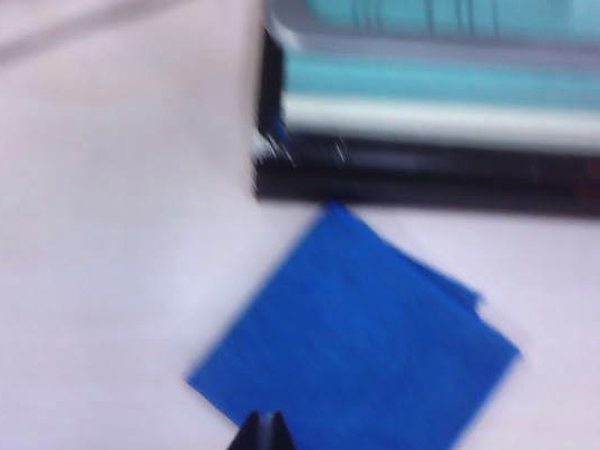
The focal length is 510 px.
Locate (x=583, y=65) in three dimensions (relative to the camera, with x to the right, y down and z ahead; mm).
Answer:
(165, -93, 291)

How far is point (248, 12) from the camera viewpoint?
1.376 ft

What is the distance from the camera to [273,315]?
1.086ft

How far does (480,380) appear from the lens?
32.9cm

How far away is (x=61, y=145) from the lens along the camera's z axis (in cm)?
38.0

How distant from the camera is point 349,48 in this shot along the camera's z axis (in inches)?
11.44

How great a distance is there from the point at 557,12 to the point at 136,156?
29.8 cm

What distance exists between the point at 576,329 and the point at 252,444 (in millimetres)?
340

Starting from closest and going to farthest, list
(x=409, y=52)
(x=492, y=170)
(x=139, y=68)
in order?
(x=409, y=52) → (x=492, y=170) → (x=139, y=68)

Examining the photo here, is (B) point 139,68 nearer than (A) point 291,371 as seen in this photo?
No

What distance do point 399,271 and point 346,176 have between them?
74 mm

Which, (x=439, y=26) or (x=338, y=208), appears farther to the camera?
(x=338, y=208)

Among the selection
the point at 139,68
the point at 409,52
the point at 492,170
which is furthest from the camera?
the point at 139,68

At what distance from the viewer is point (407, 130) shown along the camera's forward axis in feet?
1.075

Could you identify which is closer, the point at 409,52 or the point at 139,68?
the point at 409,52

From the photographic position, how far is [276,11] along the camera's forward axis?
296 millimetres

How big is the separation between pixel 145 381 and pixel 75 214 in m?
0.128

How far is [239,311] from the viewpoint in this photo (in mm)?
349

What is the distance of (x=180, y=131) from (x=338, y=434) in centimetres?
24.2

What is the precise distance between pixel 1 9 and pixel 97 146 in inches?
5.89

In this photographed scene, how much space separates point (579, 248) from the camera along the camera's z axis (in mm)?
371

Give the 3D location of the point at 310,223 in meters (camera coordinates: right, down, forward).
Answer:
(0.008, -0.001, 0.369)

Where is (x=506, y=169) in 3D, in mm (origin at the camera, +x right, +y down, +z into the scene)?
(137, -37, 334)
